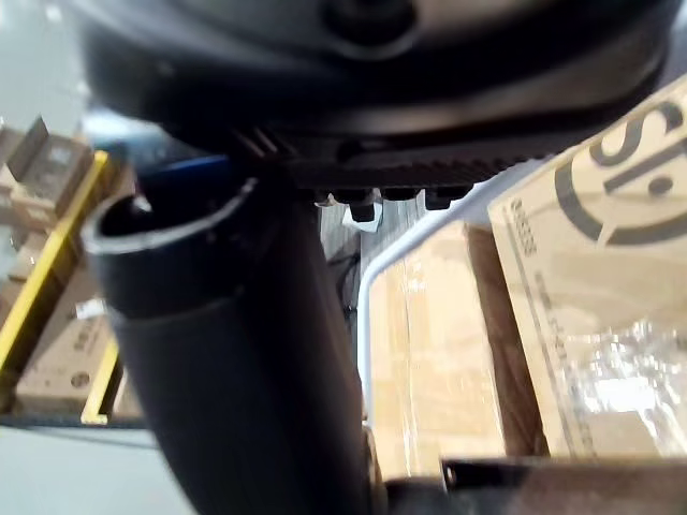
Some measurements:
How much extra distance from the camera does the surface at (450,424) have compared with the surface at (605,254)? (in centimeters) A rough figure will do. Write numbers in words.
Six centimetres

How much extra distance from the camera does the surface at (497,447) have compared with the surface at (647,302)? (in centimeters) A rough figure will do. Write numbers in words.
Four centimetres

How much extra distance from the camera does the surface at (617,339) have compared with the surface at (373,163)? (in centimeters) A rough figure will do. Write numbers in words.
Nine centimetres

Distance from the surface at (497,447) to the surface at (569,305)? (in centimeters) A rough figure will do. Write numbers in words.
Nine centimetres

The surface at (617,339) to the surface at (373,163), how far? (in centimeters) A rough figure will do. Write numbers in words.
Sixteen centimetres

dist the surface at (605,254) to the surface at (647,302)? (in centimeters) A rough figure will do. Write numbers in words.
Three centimetres

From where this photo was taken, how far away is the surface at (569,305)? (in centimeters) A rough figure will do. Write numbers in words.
Eighteen centimetres

